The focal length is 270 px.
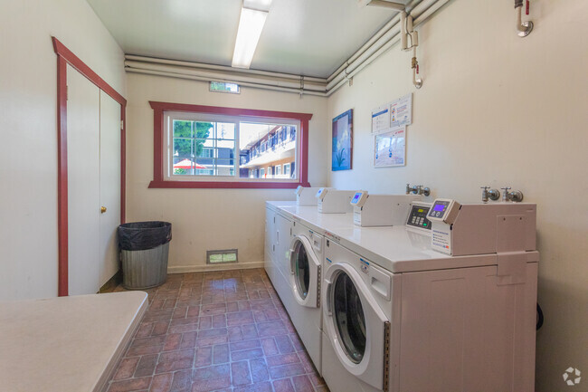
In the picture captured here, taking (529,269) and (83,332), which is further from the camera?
(529,269)

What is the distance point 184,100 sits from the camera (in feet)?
10.8

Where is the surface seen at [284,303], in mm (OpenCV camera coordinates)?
(-87, 983, 2424)

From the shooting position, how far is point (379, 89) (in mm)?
2543

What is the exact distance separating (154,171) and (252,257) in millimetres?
1653

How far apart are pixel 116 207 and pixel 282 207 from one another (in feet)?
6.05

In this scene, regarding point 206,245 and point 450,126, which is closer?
point 450,126

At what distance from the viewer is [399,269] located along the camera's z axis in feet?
3.15

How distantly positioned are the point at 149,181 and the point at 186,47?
160 cm

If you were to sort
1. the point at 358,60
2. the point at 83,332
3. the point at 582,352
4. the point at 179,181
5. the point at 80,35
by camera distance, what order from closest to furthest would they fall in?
the point at 83,332
the point at 582,352
the point at 80,35
the point at 358,60
the point at 179,181

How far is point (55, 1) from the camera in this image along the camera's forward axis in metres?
1.77

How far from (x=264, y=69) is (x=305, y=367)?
3240mm

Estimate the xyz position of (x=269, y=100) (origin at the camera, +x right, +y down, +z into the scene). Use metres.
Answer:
(-0.33, -1.28, 3.57)

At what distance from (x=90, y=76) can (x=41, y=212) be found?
1.27 meters

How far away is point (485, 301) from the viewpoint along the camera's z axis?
1082mm

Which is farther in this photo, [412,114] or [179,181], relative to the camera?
[179,181]

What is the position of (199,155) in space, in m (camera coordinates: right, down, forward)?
(-1.24, -0.54, 3.49)

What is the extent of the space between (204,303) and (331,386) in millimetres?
1543

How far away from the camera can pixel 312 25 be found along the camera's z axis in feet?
8.04

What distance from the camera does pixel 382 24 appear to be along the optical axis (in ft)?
7.84

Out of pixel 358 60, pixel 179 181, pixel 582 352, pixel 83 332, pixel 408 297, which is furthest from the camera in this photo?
pixel 179 181

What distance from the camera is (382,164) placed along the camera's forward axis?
2516 millimetres

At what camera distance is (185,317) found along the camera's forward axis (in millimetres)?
2303
